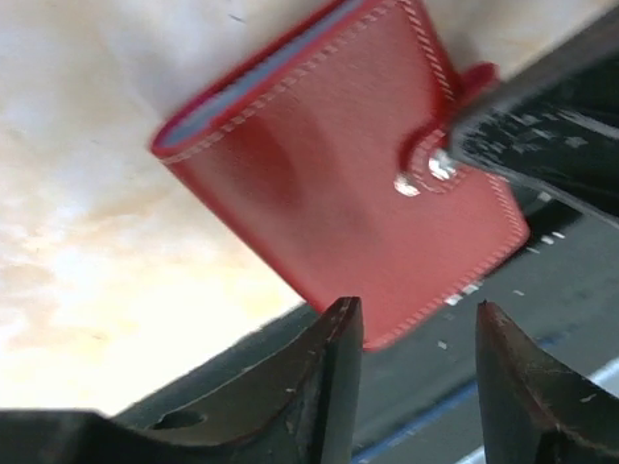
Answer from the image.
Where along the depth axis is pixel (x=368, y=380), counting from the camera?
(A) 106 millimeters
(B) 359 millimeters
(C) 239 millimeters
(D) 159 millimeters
C

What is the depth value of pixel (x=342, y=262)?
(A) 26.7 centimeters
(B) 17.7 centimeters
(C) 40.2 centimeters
B

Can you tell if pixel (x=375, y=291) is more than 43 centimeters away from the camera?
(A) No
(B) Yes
A

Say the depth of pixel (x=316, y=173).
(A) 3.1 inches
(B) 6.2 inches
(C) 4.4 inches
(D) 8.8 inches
B

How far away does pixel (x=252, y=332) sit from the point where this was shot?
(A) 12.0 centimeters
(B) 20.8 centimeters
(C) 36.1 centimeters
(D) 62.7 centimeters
B

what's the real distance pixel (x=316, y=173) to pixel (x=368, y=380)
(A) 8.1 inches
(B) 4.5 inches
B

